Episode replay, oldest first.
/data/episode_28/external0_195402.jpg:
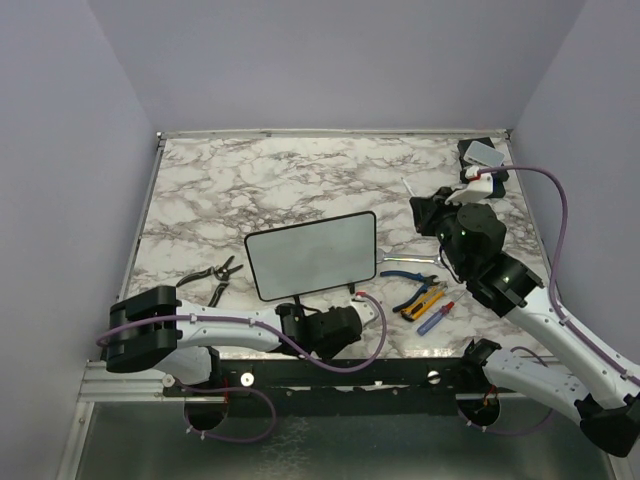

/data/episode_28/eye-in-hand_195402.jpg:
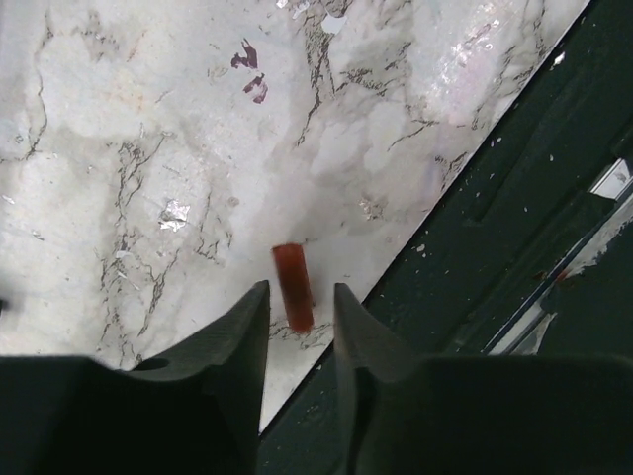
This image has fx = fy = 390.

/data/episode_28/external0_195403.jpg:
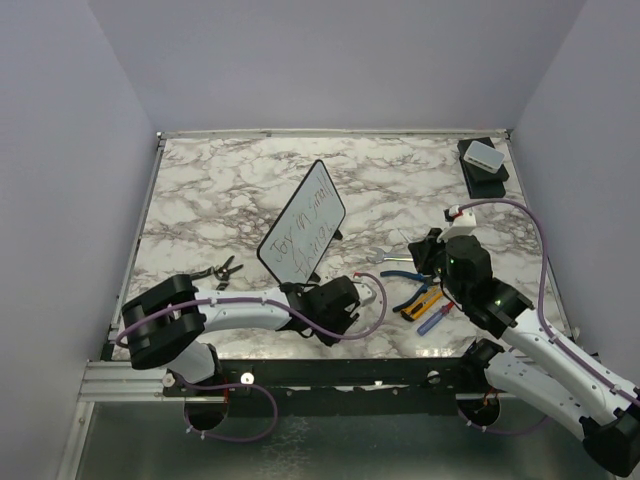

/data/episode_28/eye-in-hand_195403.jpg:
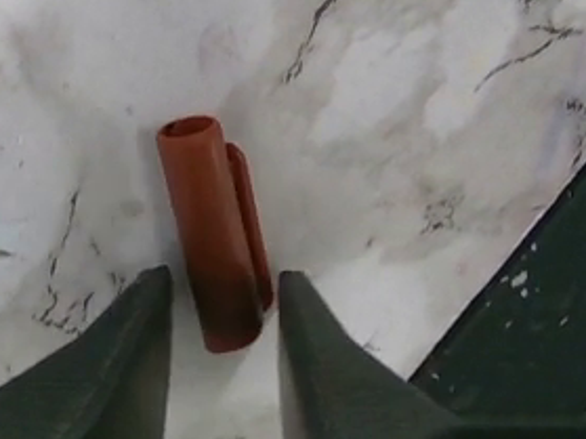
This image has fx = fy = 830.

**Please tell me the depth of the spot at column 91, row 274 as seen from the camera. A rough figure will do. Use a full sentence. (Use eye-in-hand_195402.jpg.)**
The picture puts the spot at column 91, row 274 at a depth of 167 mm.

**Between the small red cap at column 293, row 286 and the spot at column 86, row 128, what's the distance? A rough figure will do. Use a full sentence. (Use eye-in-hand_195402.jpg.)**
Between the small red cap at column 293, row 286 and the spot at column 86, row 128, the distance is 102 mm.

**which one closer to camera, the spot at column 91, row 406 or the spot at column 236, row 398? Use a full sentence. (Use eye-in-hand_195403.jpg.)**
Between the spot at column 91, row 406 and the spot at column 236, row 398, the one that comes first in depth is the spot at column 91, row 406.

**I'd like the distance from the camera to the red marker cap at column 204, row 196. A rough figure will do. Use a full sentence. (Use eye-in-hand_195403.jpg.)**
From where the picture was taken, the red marker cap at column 204, row 196 is about 132 mm away.

